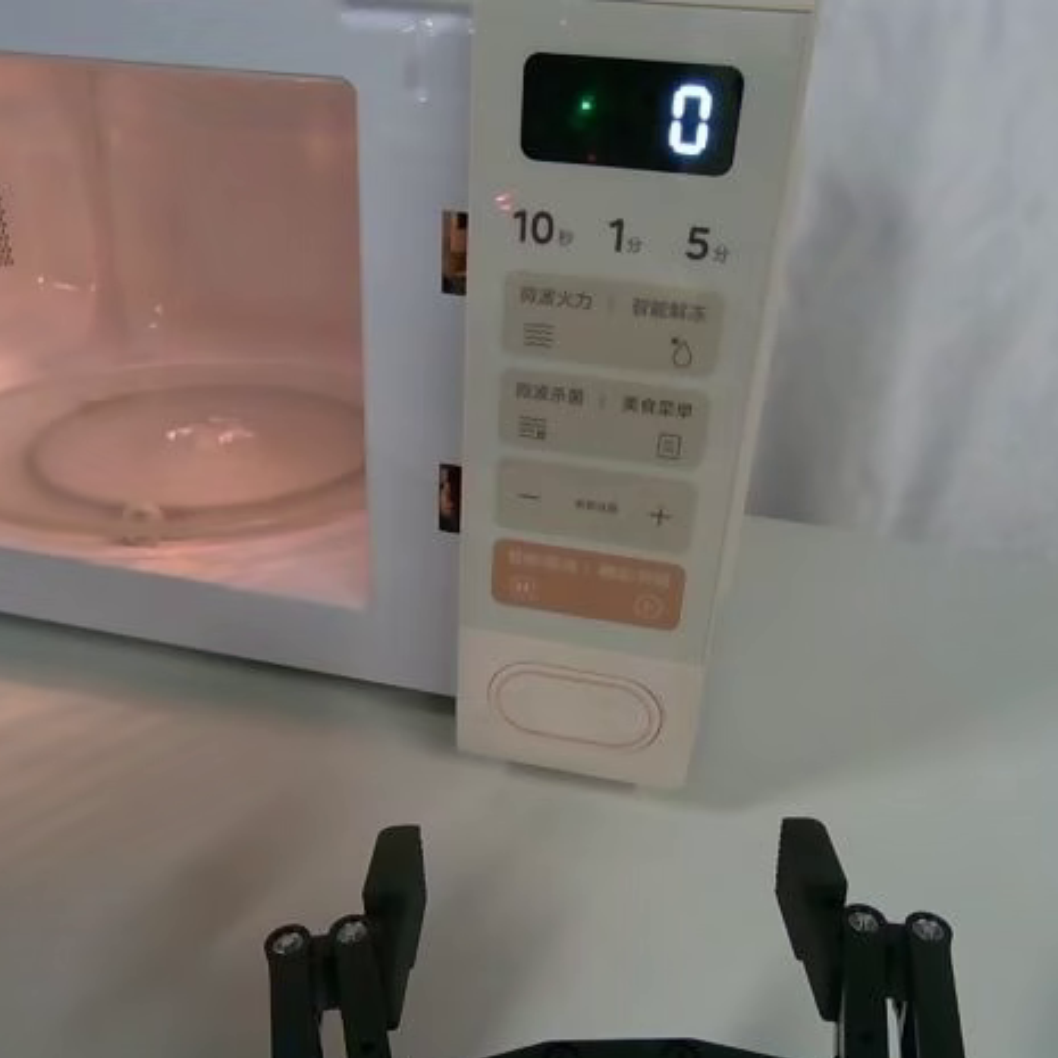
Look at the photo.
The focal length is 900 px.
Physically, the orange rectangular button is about 0.058 meters in length.
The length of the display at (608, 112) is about 0.051 meters.
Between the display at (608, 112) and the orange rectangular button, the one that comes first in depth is the display.
